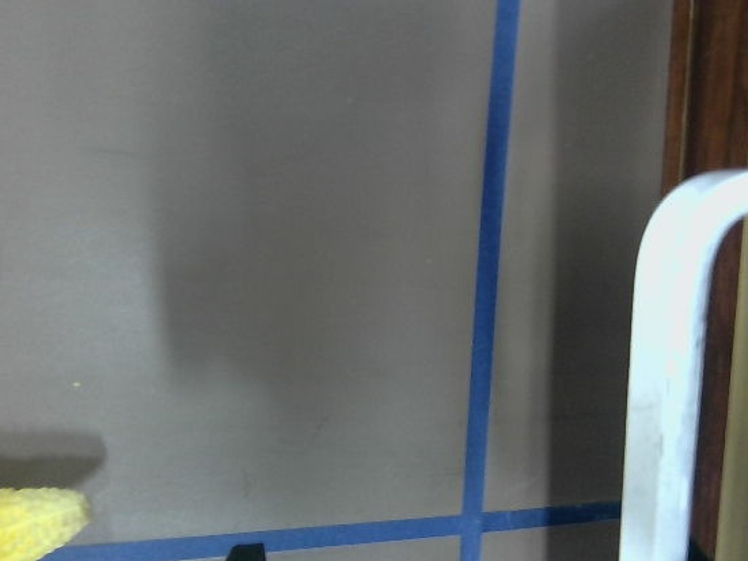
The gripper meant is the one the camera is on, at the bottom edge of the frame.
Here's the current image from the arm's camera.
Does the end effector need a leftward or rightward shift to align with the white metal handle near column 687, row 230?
Right.
